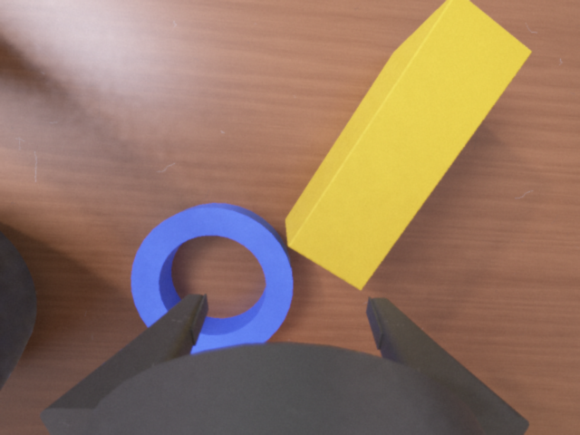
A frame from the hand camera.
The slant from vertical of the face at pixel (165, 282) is 0 degrees.
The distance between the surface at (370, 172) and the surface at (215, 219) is 10.8 cm.
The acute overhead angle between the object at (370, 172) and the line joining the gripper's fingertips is 58 degrees.
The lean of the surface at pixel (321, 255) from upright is 90 degrees.
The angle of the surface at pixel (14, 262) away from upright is 25 degrees.
